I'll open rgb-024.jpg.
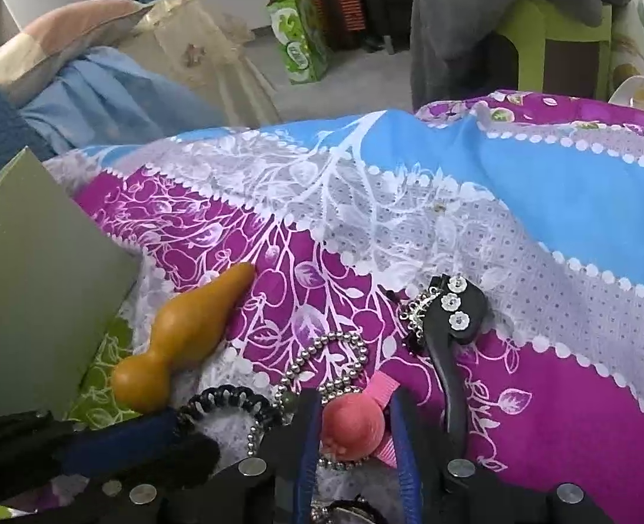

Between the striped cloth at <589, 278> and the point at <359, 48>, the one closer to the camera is the striped cloth at <589, 278>.
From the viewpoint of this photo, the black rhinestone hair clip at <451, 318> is 0.12 meters away.
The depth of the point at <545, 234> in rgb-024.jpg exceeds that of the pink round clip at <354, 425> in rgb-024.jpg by 0.02 meters.
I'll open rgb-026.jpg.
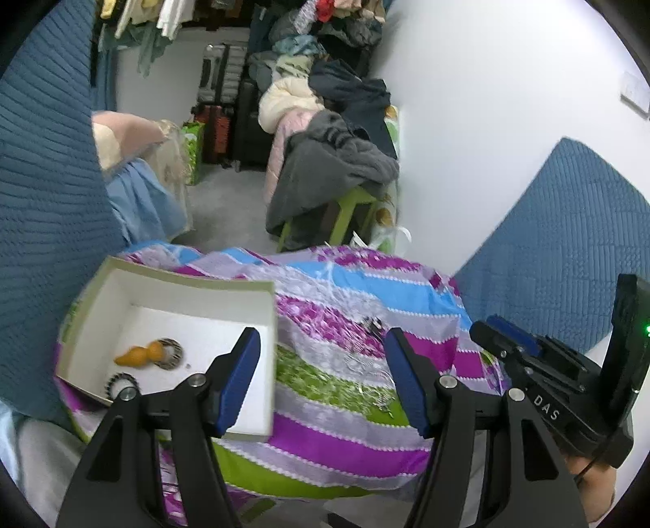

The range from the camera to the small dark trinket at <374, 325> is 0.41 meters.
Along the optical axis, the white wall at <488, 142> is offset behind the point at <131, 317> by 0.19 meters.
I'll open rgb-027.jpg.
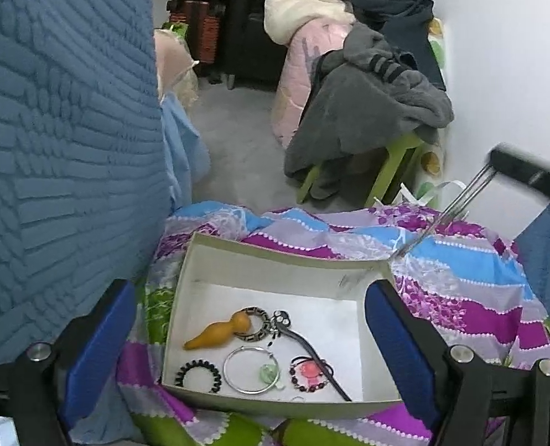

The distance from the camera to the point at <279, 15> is 1.11 meters.
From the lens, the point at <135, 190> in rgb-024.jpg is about 0.23 meters away.
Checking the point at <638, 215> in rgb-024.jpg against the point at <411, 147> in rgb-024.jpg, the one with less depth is the point at <638, 215> in rgb-024.jpg.
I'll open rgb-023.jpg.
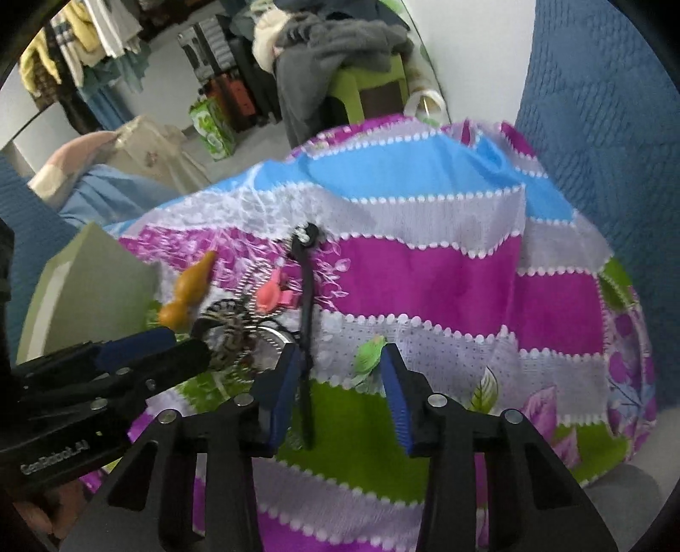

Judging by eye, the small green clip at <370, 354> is 0.16 meters from the camera.
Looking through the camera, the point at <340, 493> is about 0.12 meters away.
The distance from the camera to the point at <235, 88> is 1.09 meters.
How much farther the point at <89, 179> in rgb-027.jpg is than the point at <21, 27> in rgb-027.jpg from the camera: 0.11 meters.
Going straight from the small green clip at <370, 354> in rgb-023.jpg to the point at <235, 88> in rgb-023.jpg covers 1.60 meters.
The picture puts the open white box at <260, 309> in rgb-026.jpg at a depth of 0.32 meters.
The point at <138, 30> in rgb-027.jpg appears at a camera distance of 0.24 meters.
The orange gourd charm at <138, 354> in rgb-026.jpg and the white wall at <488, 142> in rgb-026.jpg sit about 0.86 meters from each other.
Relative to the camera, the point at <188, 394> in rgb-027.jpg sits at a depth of 0.27 meters.
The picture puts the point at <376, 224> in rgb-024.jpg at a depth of 0.17 meters.
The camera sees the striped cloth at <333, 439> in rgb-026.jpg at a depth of 0.26 meters.
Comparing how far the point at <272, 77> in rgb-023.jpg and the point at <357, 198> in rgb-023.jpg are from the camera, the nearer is the point at <357, 198> in rgb-023.jpg.
